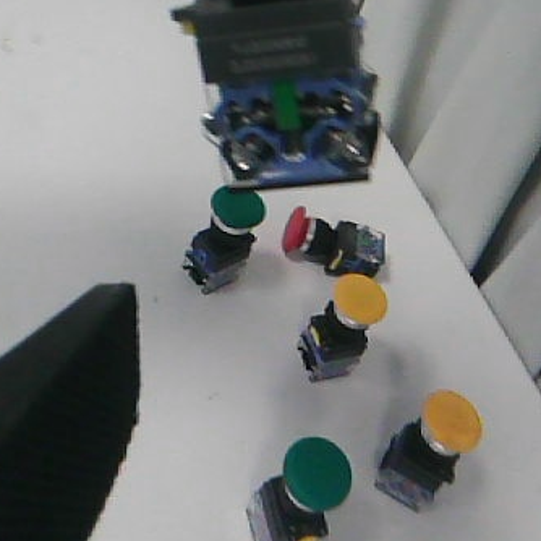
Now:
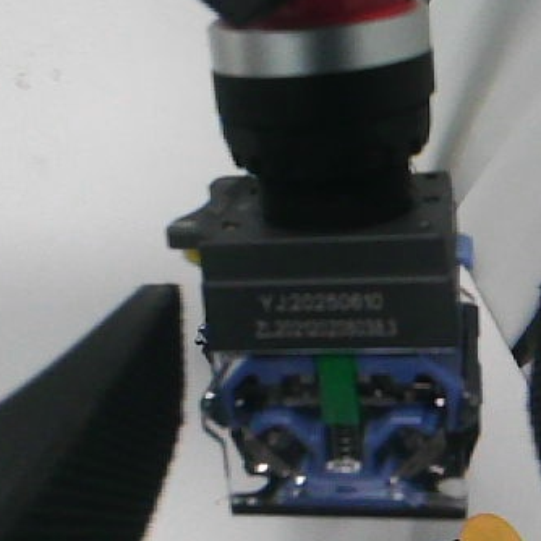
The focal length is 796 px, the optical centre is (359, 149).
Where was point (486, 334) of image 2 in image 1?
[443, 259]
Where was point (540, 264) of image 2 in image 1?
[487, 192]
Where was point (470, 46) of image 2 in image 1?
[419, 0]
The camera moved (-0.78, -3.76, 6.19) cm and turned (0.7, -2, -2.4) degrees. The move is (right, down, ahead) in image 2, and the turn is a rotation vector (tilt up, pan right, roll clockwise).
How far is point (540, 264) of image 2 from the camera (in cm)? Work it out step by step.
In image 1: (487, 192)
Lens distortion: small
Without the rotation = (487, 192) rotated by (-0.7, 2, 2.4) degrees = (514, 208)
Disparity in y = 208 - 264 = -56 px
Pixels from centre = 208 - 149 = 59 px
Depth = (focal length * move down - pixels from centre * move ahead) / disparity = (796 * (-3.76) - 59 * 6.19) / (-56) = (-2992.96 - 365.21) / (-56) = -3358.17 / (-56) = 60.0 cm
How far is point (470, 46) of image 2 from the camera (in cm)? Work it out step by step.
In image 1: (419, 0)
Lens distortion: small
Without the rotation = (419, 0) rotated by (-0.7, 2, 2.4) degrees = (453, 13)
Disparity in y = 13 - 46 = -33 px
Pixels from centre = 13 - 149 = -136 px
Depth = (focal length * move down - pixels from centre * move ahead) / disparity = (796 * (-3.76) - (-136) * 6.19) / (-33) = (-2992.96 - (-841.84)) / (-33) = -2151.12 / (-33) = 65.2 cm
